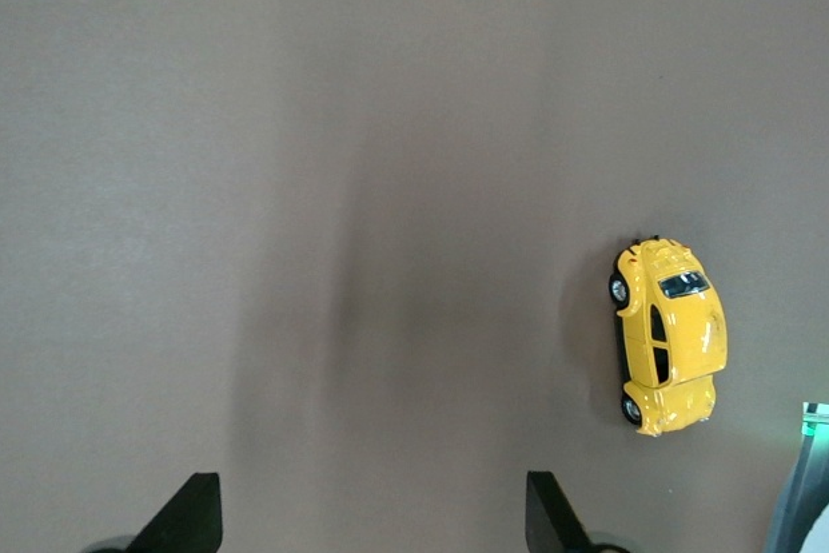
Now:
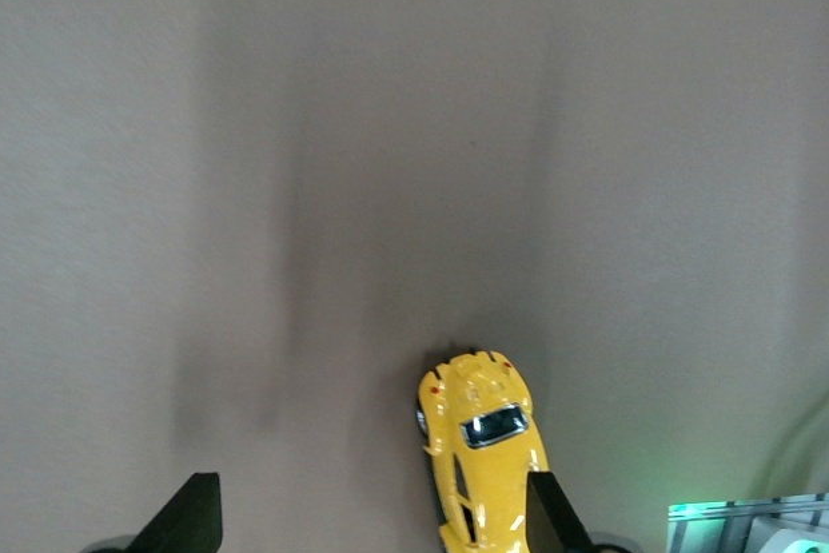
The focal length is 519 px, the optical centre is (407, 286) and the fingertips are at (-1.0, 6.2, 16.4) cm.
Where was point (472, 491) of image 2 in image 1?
[669, 332]
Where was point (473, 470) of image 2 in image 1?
[670, 315]
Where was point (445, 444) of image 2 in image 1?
[643, 300]
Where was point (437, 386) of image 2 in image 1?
[634, 258]
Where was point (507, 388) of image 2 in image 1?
[690, 261]
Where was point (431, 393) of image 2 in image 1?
[630, 263]
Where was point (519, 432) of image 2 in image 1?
[704, 289]
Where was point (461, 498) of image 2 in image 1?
[656, 343]
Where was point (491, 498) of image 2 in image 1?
[685, 337]
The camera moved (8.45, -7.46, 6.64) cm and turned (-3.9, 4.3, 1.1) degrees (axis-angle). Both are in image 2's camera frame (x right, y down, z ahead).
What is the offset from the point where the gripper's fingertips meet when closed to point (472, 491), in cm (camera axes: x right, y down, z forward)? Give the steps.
In image 1: (669, 332)
Lens distortion: small
With the camera's turn undone = (669, 332) rotated by (3.9, -4.3, -1.1) degrees = (622, 291)
Parallax in y = 291 − 491 = -200 px
Pixels from centre = 291 − 286 = 5 px
Depth = (focal length × move down − pixels from centre × move ahead) ÷ parallax = (519 × (-7.46) − 5 × 6.64) ÷ (-200) = (-3871.74 − 33.2) ÷ (-200) = -3904.94 ÷ (-200) = 19.5 cm
Right of the camera = (x − centre x) × depth ÷ focal length = (472 − 407) × 19.5 ÷ 519 = 2.4 cm
Down from the camera = (y − centre y) × depth ÷ focal length = (491 − 286) × 19.5 ÷ 519 = 7.7 cm
Offset = (right, down, depth) − fingertips = (2.4, 7.7, 19.5) − (-1.0, 6.2, 16.4) = (3.4, 1.5, 3.1) cm
Is that point where the fingertips would close? no
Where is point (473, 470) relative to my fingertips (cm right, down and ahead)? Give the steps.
In image 1: (670, 315)
Lens distortion: small
With the camera's turn undone = (670, 315) rotated by (3.9, -4.3, -1.1) degrees = (623, 275)
Parallax in y = 275 − 470 = -195 px
Pixels from centre = 275 − 286 = -11 px
Depth = (focal length × move down − pixels from centre × move ahead) ÷ parallax = (519 × (-7.46) − (-11) × 6.64) ÷ (-195) = (-3871.74 − (-73.04)) ÷ (-195) = -3798.7 ÷ (-195) = 19.5 cm
Right of the camera = (x − centre x) × depth ÷ focal length = (473 − 407) × 19.5 ÷ 519 = 2.5 cm
Down from the camera = (y − centre y) × depth ÷ focal length = (470 − 286) × 19.5 ÷ 519 = 6.9 cm
Offset = (right, down, depth) − fingertips = (2.5, 6.9, 19.5) − (-1.0, 6.2, 16.4) = (3.5, 0.7, 3.1) cm
Is that point where the fingertips would close? no
